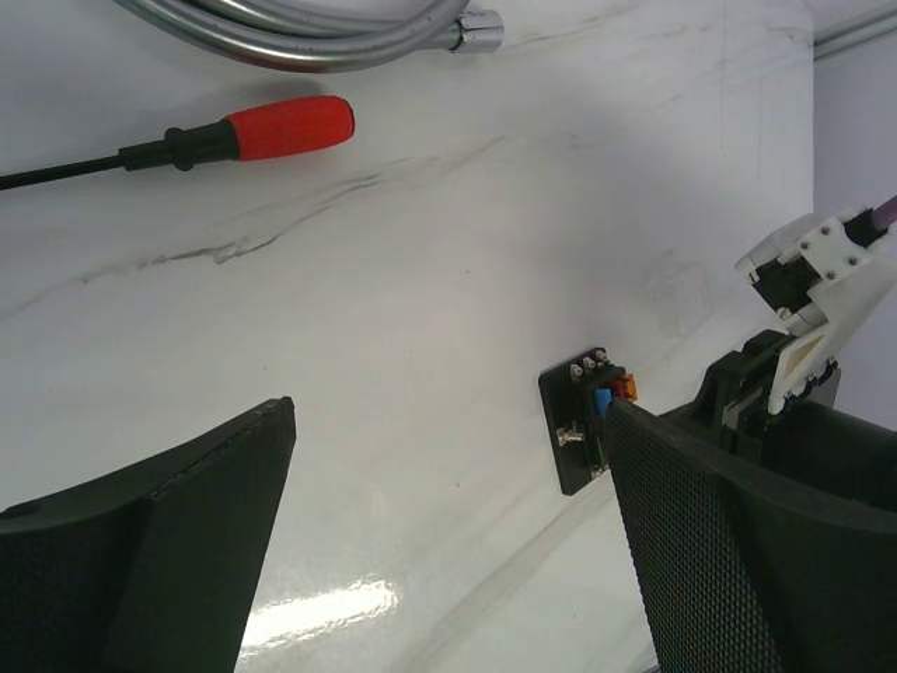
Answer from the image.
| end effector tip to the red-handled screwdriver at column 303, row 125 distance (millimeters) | 150 |
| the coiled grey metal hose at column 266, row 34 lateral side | left |
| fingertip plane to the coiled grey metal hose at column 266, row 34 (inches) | 6.3 |
